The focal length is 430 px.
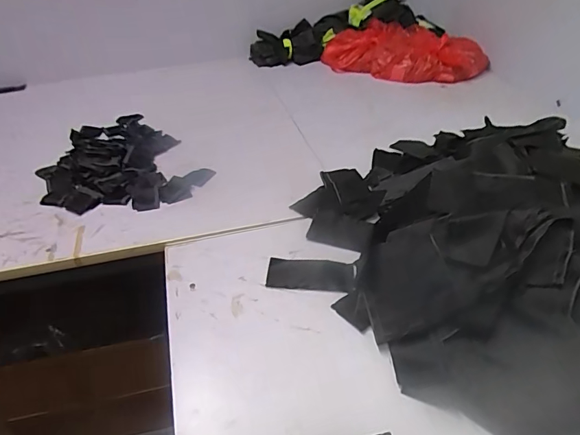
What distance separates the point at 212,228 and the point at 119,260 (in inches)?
6.20

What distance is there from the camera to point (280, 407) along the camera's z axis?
441 millimetres

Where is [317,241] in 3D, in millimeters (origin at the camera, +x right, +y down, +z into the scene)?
(40, 36, 633)

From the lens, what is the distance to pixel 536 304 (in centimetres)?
45.0

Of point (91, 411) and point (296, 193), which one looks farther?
point (91, 411)

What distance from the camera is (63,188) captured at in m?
0.80

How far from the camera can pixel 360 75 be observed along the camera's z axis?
122.8cm

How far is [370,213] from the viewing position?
67.2 centimetres

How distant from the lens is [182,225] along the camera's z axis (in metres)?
0.68

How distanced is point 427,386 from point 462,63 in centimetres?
96.1

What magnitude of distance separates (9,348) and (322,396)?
717 millimetres

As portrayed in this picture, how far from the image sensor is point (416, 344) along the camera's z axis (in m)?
0.47

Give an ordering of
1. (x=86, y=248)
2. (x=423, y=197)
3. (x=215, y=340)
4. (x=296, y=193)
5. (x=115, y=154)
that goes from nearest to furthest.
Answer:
(x=215, y=340) < (x=423, y=197) < (x=86, y=248) < (x=296, y=193) < (x=115, y=154)

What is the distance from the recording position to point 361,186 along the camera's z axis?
0.75 metres

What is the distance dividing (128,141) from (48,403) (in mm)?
582

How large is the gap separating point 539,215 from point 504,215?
3.1 cm

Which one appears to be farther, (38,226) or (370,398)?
(38,226)

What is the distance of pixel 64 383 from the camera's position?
867mm

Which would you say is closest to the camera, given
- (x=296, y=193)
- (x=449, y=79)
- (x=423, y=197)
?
(x=423, y=197)

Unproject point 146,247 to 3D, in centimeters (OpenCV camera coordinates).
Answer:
(-22.4, 4.7, 65.8)

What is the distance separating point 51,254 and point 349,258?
455mm

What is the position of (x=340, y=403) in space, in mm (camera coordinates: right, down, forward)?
(51, 190, 442)

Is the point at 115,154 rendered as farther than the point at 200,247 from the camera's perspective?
Yes
